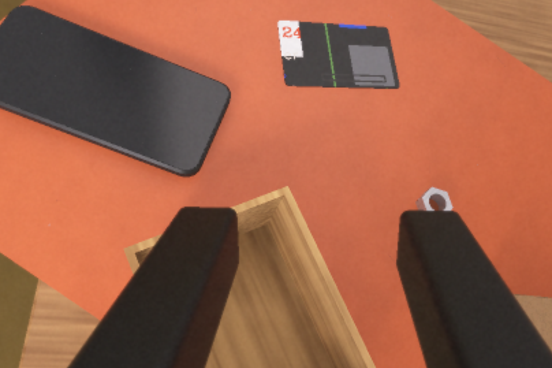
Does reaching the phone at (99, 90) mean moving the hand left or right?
left
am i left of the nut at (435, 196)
yes
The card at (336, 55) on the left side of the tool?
no
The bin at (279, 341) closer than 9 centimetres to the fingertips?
no
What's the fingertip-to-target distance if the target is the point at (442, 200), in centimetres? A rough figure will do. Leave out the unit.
23
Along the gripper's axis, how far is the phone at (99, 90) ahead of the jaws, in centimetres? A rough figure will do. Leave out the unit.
19
